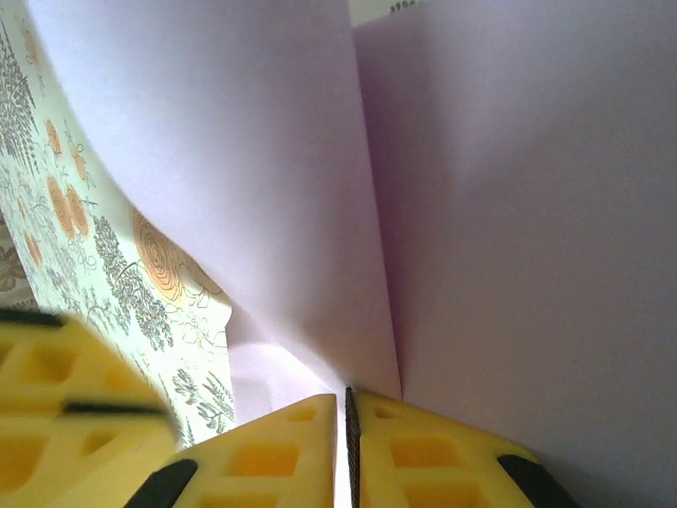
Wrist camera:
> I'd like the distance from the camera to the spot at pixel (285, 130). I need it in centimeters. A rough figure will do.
7
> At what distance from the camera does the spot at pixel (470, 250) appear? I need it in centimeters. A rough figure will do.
6
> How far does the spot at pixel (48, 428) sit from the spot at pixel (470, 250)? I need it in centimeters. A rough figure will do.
9
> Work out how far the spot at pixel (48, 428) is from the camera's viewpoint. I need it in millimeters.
82
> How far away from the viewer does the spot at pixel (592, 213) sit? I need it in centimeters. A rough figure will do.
5
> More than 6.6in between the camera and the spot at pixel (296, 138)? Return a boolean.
false
